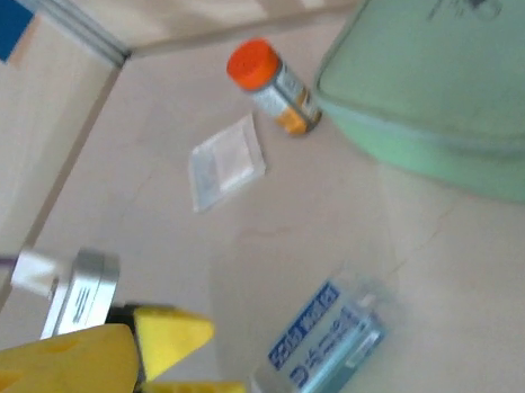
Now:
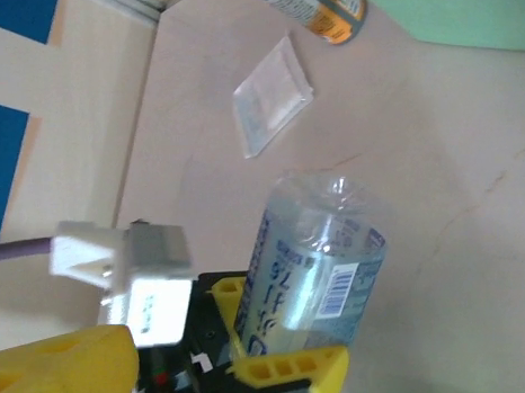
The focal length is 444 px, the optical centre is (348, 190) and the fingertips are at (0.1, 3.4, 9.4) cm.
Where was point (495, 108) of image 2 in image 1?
[404, 213]
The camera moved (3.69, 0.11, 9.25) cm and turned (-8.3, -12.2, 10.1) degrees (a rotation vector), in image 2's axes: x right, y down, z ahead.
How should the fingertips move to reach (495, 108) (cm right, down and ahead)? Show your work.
Same point in image 1: (404, 213)
Lens distortion: small
Without the rotation = (404, 213) rotated by (8.3, 12.2, -10.1) degrees = (502, 129)
Parallax in y = 129 − 108 = 21 px
Pixels from centre = 129 − 190 = -61 px
Depth = (focal length × move down − pixels from centre × move ahead) / parallax = (444 × 0.11 − (-61) × 9.25) / 21 = (48.84 − (-564.25)) / 21 = 613.09 / 21 = 29.2 cm
Right of the camera = (x − centre x) × depth / focal length = (495 − 348) × 29.2 / 444 = 9.7 cm
Down from the camera = (y − centre y) × depth / focal length = (108 − 190) × 29.2 / 444 = -5.4 cm
Offset = (right, down, depth) − fingertips = (9.7, -5.4, 29.2) − (0.1, 3.4, 9.4) = (9.6, -8.8, 19.8) cm
Would the fingertips close on that exact spot? no
